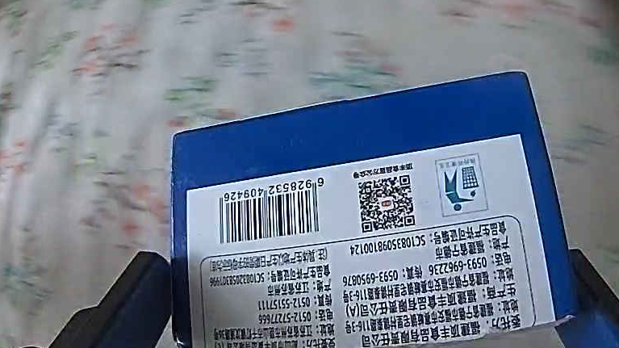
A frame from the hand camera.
* **the white barcode label at column 261, row 213 width, estimated:** 1 centimetre
* **camera depth of the white barcode label at column 261, row 213:** 10 centimetres
